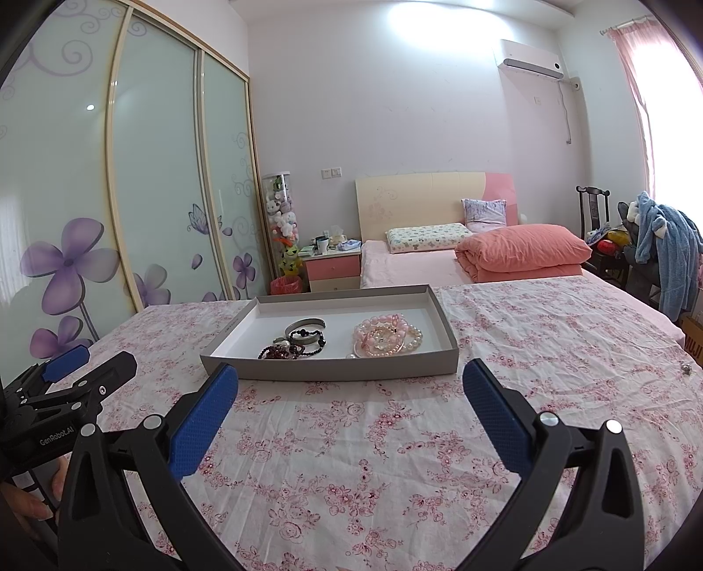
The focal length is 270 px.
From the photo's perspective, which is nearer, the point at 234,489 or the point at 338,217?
the point at 234,489

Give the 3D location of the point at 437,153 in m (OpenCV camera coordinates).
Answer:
(0.759, -1.157, 2.097)

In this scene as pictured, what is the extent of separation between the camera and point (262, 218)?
7.638 feet

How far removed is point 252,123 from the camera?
6.804ft

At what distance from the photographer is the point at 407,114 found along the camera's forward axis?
1999 millimetres

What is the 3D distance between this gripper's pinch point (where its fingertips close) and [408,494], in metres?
0.130

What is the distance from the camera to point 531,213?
2.177m

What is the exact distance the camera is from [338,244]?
220.7cm

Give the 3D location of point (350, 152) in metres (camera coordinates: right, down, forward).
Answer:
(-0.008, -1.154, 2.154)

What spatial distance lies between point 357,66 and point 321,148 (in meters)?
0.888

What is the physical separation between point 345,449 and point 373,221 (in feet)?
7.147

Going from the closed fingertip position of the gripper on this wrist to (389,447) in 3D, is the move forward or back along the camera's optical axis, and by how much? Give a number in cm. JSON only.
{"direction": "forward", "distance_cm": 7.3}

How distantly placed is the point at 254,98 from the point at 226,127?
0.635 m

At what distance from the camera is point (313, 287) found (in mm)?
2206

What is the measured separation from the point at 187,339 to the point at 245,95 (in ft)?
8.136

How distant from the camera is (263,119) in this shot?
2072mm

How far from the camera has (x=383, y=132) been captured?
2072 mm

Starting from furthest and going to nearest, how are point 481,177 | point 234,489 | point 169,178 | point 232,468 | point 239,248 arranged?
point 481,177 → point 239,248 → point 169,178 → point 232,468 → point 234,489

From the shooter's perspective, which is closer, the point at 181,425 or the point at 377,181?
the point at 181,425

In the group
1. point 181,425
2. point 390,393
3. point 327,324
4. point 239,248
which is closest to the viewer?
point 181,425

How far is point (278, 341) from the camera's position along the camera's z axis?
0.394 m

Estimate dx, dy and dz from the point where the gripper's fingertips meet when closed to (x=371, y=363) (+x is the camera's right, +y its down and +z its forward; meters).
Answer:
(0.020, 0.046, 0.152)

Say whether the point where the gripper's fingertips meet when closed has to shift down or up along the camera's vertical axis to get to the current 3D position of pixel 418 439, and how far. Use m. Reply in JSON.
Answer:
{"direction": "down", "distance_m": 0.099}

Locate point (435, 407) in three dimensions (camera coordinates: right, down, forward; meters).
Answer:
(0.083, 0.121, 0.239)

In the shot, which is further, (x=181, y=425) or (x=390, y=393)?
(x=390, y=393)

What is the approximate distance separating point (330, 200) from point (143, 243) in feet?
5.379

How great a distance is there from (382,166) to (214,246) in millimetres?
1513
